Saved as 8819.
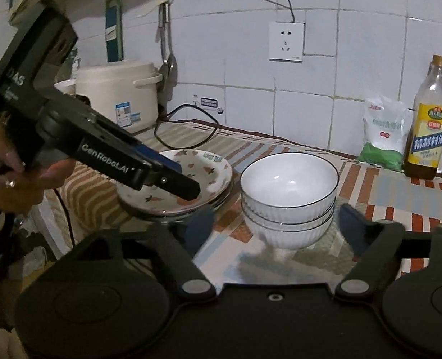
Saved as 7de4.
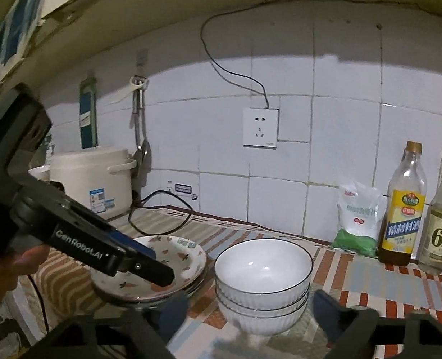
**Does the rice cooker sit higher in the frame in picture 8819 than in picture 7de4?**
yes

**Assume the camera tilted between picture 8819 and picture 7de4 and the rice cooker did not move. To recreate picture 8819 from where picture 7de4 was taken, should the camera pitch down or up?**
down

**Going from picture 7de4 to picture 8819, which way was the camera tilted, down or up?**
down

